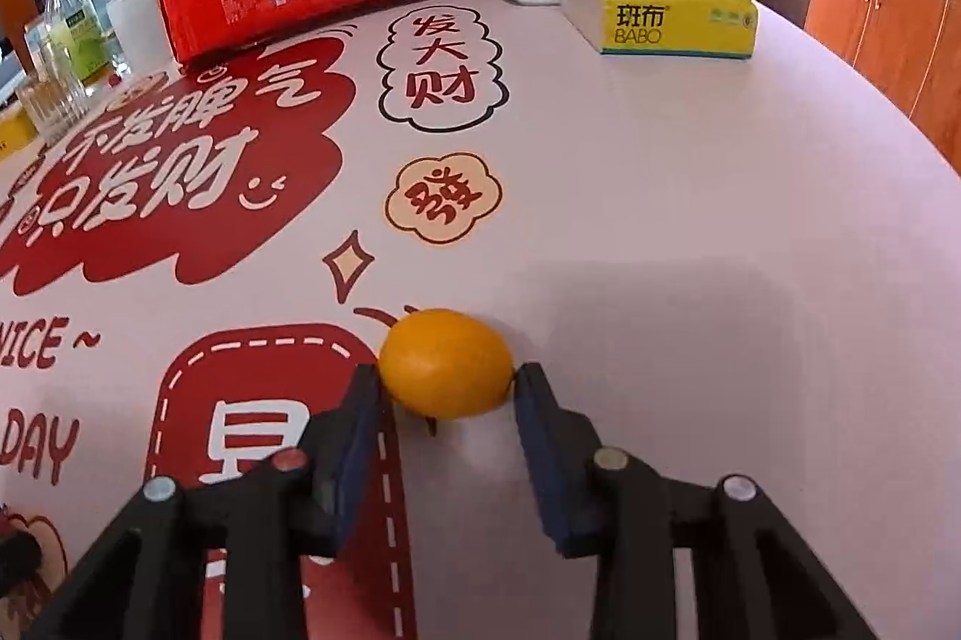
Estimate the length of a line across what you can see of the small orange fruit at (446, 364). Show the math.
True size ≈ 3.1 cm
Edges: (435, 420), (457, 311)
Apparent size = √((457 − 435)² + (420 − 311)²) = 111 px
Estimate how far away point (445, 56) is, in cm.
28.5
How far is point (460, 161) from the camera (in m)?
0.204
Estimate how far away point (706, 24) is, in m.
0.242
